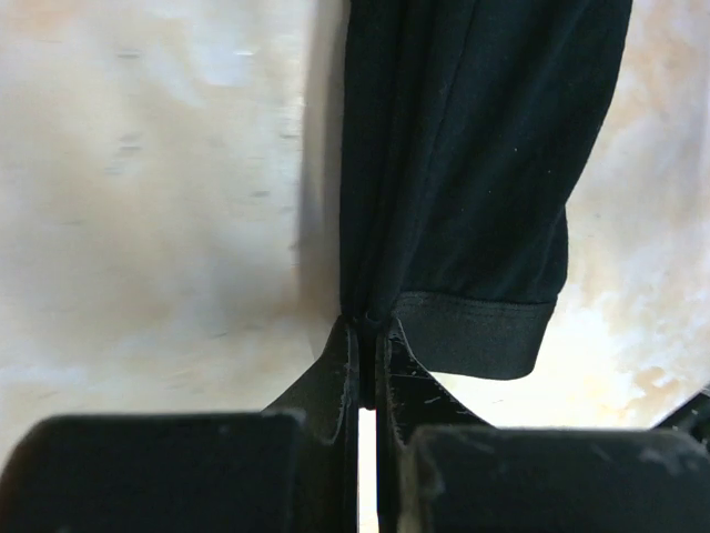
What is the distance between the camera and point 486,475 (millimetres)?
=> approximately 31 millimetres
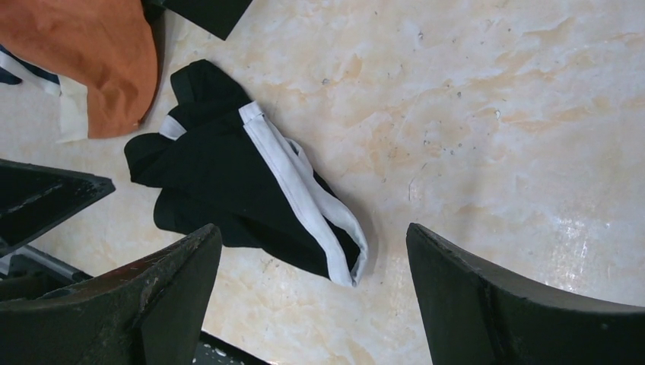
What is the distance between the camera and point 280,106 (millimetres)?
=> approximately 308 millimetres
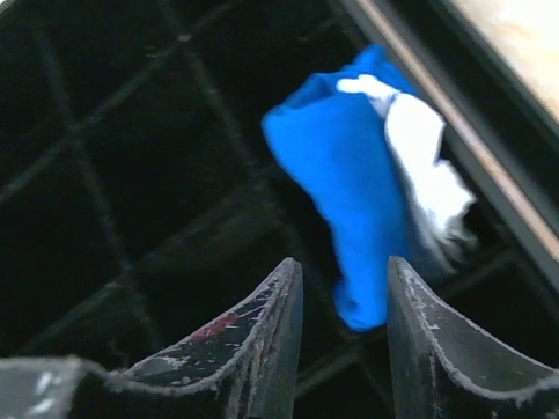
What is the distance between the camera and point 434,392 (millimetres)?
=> approximately 62 millimetres
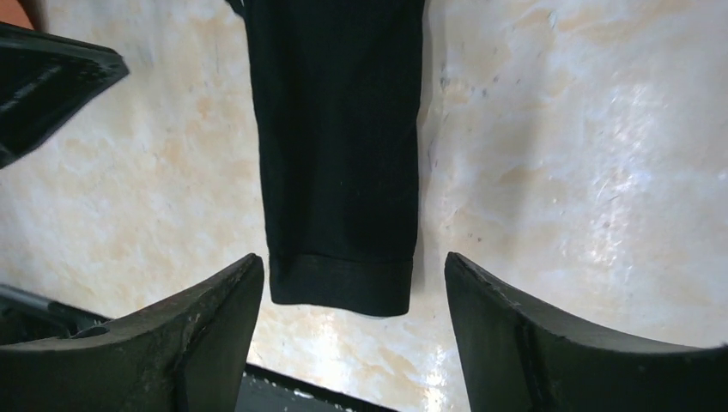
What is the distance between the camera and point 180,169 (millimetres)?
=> approximately 271 millimetres
